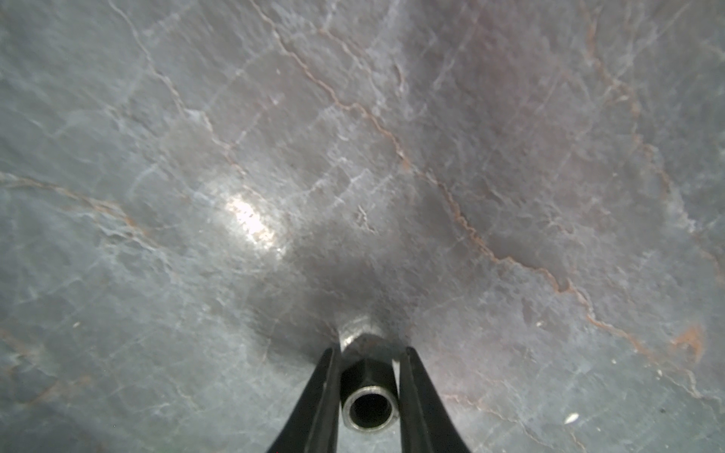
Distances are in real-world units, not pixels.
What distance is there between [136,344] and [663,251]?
0.648 ft

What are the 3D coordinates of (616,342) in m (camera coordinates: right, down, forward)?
(0.104, 0.049, 0.106)

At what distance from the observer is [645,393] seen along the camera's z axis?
11.5cm

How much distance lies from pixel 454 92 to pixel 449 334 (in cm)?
8.1

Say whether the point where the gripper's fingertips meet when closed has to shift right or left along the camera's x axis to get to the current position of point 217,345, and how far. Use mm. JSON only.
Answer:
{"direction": "left", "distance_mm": 53}

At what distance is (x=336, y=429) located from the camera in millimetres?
85

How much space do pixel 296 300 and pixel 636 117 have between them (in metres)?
0.128

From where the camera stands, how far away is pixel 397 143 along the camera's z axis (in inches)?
3.13

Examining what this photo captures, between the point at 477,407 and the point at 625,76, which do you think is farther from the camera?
the point at 477,407

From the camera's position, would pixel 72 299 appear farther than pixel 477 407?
No

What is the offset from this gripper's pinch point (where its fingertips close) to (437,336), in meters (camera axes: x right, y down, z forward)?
(0.028, -0.008, 0.004)

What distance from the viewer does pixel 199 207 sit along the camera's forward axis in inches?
3.12

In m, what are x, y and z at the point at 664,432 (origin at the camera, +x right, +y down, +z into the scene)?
(0.144, 0.097, 0.122)

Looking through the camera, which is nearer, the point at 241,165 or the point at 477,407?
the point at 241,165

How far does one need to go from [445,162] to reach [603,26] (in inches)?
2.34

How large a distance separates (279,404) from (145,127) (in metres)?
0.101

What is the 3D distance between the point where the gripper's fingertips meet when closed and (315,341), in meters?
0.020

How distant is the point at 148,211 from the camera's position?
7.8 centimetres

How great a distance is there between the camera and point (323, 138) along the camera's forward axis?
0.077 m

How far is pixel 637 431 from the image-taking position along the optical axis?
4.75 inches

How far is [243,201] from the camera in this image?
0.262 ft

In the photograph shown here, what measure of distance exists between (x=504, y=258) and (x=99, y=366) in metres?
0.149

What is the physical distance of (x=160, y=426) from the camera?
0.097m

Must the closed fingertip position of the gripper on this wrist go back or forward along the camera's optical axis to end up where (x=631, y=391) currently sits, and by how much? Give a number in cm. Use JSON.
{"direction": "forward", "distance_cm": 2.0}

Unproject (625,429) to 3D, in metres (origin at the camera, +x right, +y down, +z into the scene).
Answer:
(0.122, 0.093, 0.120)
